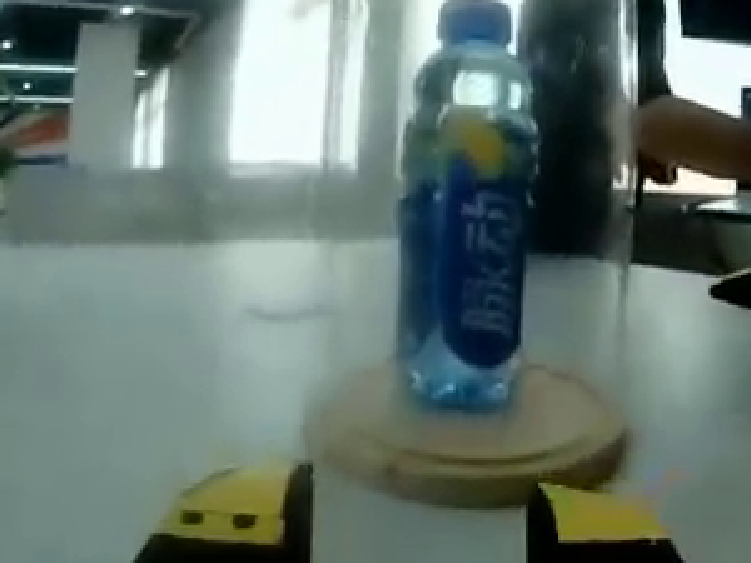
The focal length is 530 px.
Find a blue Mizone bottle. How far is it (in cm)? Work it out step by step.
Pixel: (471, 128)
Opposite edges: (404, 202), (527, 206)
Size in pixels = sqrt((527 - 404)**2 + (206 - 202)**2) = 123 px
Actual size ~ 6.0 cm
Depth = focal length * actual size / size in pixels = 530 * 6.0 / 123 = 25.9 cm
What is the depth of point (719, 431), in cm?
26.2
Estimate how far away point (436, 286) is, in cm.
25.4
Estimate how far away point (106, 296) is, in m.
0.528
